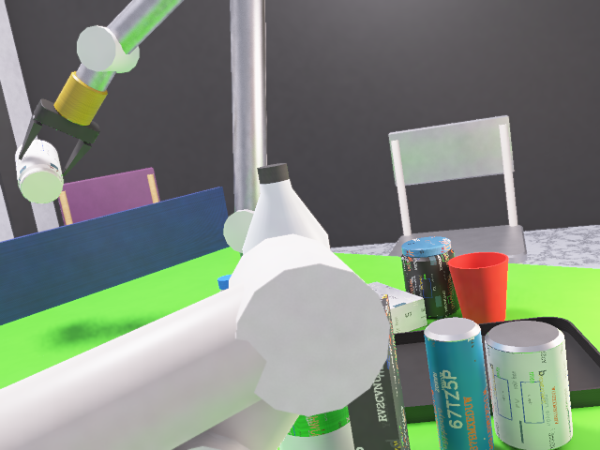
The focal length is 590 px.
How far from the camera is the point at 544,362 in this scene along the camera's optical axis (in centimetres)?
55.1

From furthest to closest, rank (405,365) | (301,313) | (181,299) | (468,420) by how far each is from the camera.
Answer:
1. (181,299)
2. (405,365)
3. (468,420)
4. (301,313)

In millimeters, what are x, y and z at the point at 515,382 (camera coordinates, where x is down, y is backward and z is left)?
(149, -562, -204)

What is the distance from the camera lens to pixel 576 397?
635 millimetres

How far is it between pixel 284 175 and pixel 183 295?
84.0 cm

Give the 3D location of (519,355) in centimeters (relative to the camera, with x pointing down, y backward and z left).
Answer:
(12.2, -55.3, -20.6)

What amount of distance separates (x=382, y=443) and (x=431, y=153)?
5.817 ft

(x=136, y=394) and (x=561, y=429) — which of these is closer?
(x=136, y=394)

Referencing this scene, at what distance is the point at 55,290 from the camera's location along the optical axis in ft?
4.755

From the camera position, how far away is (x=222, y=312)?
325 millimetres

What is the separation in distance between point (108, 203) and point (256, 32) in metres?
1.794

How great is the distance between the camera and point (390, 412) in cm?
47.4

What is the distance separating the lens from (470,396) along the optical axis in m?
0.555

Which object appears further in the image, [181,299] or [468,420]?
[181,299]

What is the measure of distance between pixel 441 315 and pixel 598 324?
226 mm

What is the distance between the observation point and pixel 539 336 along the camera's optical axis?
1.875 ft

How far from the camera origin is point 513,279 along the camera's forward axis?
1.083m
